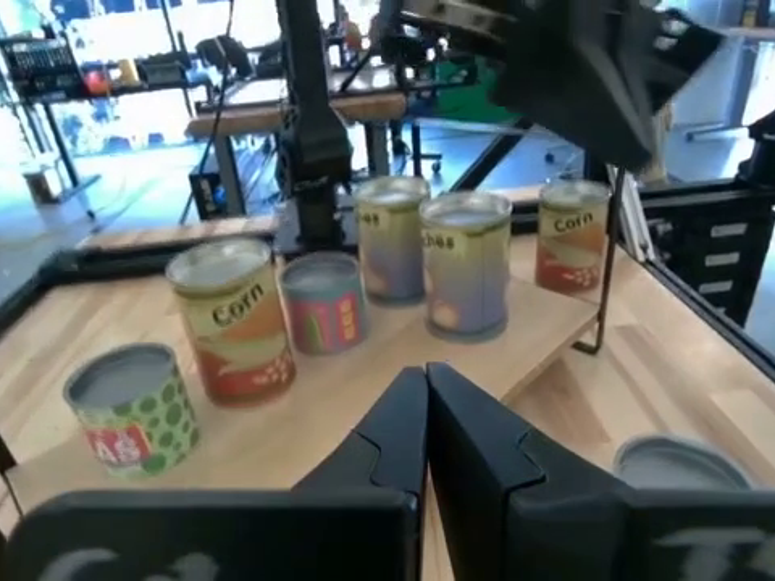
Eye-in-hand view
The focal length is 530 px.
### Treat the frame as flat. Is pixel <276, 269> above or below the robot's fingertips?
Above.

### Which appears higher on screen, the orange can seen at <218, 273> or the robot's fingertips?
The orange can seen at <218, 273>.

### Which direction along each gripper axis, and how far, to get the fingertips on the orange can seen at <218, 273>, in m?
Left 0.107 metres / down 0.043 metres / forward 0.214 metres.

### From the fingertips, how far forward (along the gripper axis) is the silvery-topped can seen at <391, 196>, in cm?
32.6 centimetres.

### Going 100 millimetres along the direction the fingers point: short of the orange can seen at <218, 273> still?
Yes.

